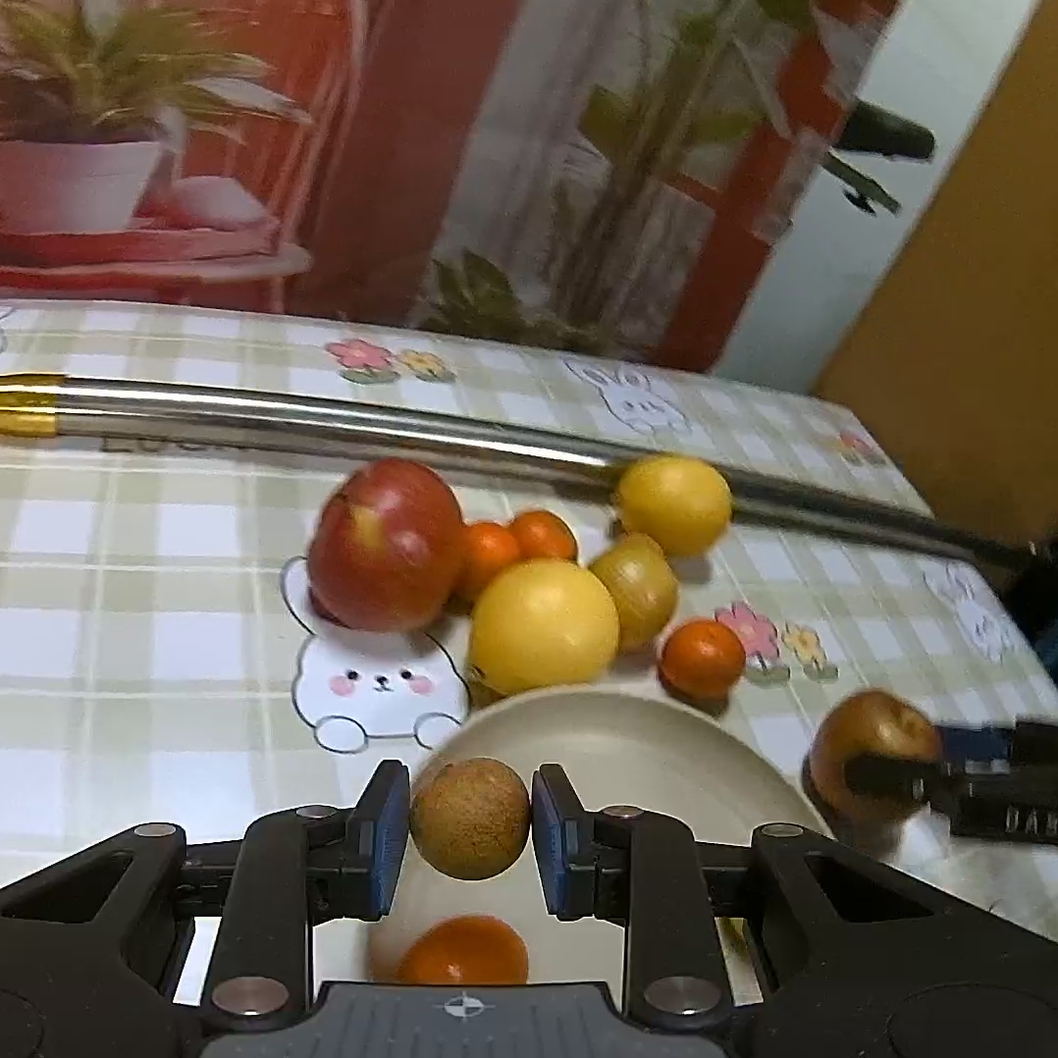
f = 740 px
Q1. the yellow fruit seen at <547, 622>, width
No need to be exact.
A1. about 6 centimetres

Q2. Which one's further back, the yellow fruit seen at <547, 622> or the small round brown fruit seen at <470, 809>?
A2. the yellow fruit

